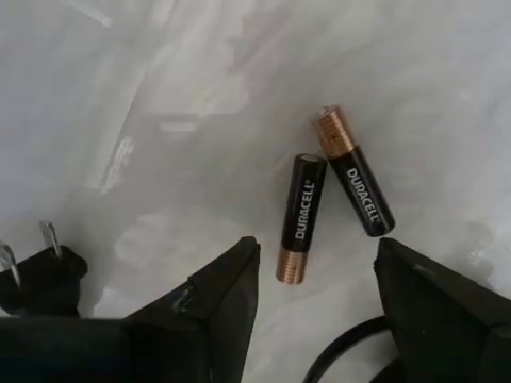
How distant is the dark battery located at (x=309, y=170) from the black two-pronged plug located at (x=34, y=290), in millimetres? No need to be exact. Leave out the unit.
106
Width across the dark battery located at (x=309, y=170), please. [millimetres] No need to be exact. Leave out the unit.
10
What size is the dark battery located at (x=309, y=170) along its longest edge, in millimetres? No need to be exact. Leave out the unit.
47
